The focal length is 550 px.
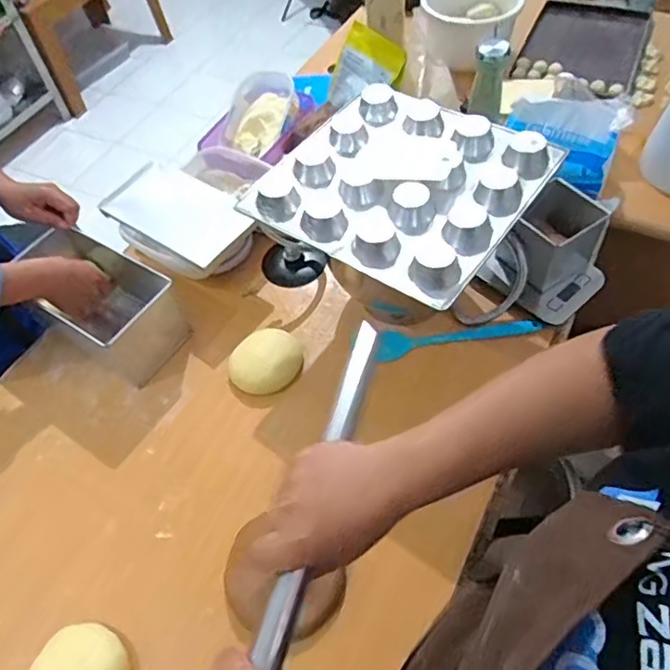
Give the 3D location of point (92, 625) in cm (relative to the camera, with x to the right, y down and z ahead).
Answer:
(-26.6, 31.9, 60.8)

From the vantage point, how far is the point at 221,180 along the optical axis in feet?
3.204

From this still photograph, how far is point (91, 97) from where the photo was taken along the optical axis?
2.323 metres

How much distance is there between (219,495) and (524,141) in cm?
57.5

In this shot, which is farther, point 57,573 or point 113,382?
point 113,382

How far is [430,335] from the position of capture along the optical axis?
32.17 inches

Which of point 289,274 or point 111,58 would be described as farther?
point 111,58

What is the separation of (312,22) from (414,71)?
6.381ft

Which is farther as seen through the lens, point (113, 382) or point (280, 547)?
point (113, 382)

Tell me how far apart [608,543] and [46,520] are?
67.5cm

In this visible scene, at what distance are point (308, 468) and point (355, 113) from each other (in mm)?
536

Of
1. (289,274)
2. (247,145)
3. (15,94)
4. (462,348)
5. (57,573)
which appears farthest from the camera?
(15,94)

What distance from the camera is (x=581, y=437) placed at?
1.308 feet

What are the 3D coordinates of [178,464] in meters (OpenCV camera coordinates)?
(-0.202, 0.167, 0.718)

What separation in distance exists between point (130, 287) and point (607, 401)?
2.420 feet

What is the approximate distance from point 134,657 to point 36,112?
225.1 cm

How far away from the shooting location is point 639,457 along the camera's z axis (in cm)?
38.4

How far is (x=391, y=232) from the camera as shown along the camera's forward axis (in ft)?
2.129

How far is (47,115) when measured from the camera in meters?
2.237

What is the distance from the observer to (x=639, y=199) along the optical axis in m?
0.900

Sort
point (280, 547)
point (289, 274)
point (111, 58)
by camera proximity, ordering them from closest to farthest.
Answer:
1. point (280, 547)
2. point (289, 274)
3. point (111, 58)

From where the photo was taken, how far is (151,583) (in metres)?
0.643

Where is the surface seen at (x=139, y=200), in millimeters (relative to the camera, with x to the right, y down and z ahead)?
(-301, -207, 856)
